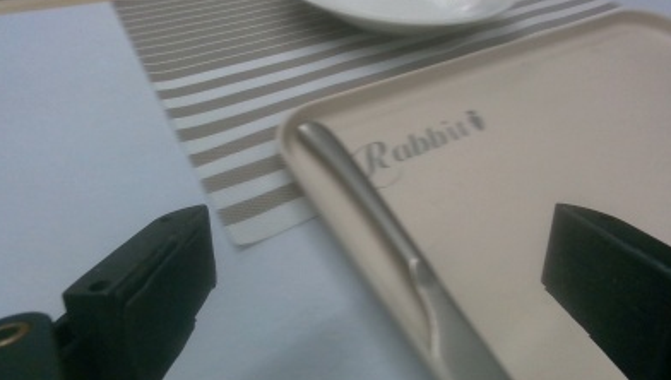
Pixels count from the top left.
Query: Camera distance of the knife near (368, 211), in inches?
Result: about 7.1 inches
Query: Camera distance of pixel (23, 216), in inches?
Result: about 6.7 inches
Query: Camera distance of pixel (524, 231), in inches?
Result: about 6.9 inches
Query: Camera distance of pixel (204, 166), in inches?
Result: about 7.8 inches
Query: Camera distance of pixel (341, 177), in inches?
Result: about 7.6 inches
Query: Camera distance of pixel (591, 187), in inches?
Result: about 7.8 inches
